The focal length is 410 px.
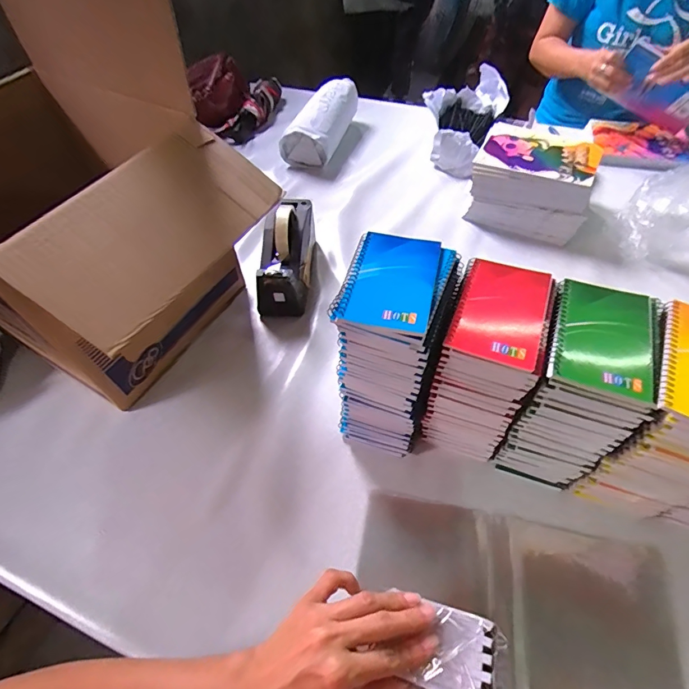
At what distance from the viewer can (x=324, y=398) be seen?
1.961ft

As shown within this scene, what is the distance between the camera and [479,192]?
29.69 inches

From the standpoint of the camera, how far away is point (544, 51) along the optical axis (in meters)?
0.989

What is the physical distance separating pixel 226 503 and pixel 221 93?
36.63 inches

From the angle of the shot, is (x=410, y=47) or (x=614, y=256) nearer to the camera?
(x=614, y=256)

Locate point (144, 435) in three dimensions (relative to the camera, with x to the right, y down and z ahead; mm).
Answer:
(-276, 125, 570)

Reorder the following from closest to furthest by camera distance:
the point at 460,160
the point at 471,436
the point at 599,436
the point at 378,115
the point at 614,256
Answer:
the point at 599,436 < the point at 471,436 < the point at 614,256 < the point at 460,160 < the point at 378,115

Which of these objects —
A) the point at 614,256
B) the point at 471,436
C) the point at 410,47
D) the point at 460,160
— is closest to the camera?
the point at 471,436

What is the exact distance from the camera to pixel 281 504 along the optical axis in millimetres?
507

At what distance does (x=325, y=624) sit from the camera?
0.987 ft

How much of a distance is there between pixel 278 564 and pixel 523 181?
694mm

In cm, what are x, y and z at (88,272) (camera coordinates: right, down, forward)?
(-25.6, -7.2, 41.2)

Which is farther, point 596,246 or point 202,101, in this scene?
point 202,101

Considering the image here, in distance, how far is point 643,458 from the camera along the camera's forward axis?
0.387m

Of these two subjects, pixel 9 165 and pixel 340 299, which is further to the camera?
pixel 9 165

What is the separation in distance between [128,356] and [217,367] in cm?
13.3

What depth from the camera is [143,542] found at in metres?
0.487

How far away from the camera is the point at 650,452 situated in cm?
37.8

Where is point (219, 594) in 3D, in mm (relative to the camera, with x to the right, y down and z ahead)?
(-134, 268, 442)

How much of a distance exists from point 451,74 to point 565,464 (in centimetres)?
186.7

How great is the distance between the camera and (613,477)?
1.449 feet

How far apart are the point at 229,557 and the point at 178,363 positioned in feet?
0.979

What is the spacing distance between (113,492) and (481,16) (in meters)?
2.088
